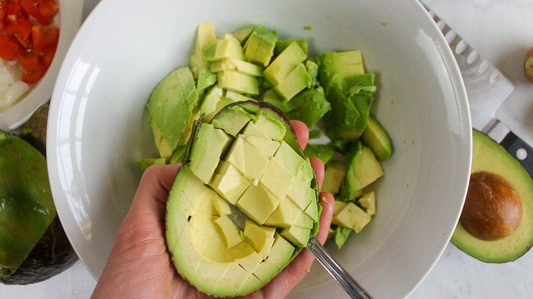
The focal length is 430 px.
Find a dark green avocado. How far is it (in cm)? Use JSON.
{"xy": [525, 194], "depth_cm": 28.0}
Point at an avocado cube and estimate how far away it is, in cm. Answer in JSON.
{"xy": [236, 67], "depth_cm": 25.8}
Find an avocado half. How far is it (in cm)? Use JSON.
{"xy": [240, 201], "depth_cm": 20.9}
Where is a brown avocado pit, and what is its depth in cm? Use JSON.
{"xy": [491, 207], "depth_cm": 26.8}
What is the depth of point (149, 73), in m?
0.269
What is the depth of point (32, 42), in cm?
29.9
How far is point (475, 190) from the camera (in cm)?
27.6
